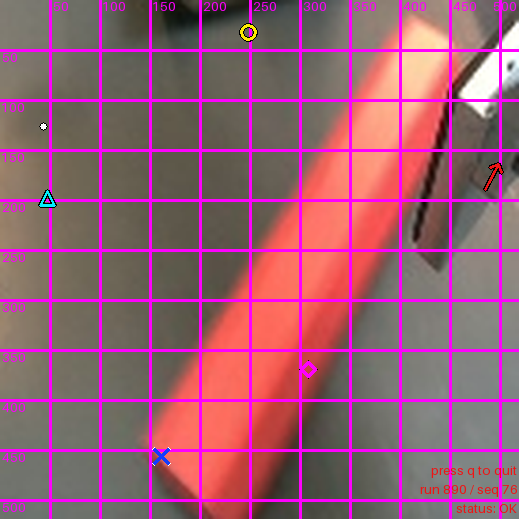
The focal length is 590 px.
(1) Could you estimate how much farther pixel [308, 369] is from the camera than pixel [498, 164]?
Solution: 6.7 centimetres
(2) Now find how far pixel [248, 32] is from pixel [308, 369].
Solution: 13.0 centimetres
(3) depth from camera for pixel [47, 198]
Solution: 22.6 centimetres
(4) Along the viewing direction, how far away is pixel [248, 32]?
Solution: 25.8 centimetres
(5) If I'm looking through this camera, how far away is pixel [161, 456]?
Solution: 15.9 centimetres
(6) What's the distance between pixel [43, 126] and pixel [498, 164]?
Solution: 18.8 centimetres
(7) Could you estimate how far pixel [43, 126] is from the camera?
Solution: 23.9 centimetres
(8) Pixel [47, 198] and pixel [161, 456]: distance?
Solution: 10.3 centimetres
